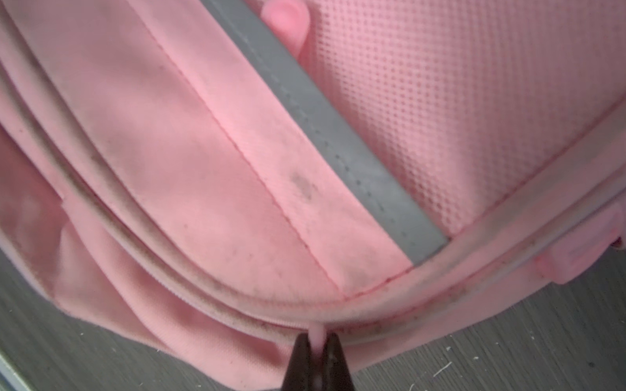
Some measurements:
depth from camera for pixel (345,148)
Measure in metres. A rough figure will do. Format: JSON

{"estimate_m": 0.07}

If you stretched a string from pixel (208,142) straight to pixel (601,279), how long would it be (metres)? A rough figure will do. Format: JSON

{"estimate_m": 0.25}

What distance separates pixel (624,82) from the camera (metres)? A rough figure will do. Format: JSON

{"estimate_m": 0.06}

